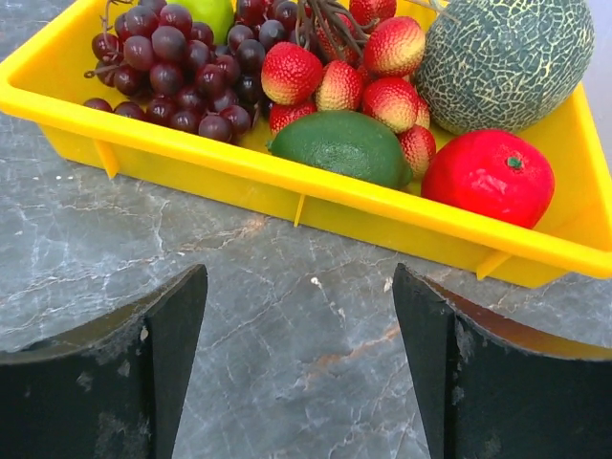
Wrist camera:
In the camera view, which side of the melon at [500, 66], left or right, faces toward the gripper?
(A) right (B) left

(B) left

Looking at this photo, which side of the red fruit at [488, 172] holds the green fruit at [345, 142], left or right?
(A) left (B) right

(A) left

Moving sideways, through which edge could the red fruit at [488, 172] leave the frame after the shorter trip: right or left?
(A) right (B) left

(A) right

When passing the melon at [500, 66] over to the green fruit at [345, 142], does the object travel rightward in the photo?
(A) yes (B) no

(B) no

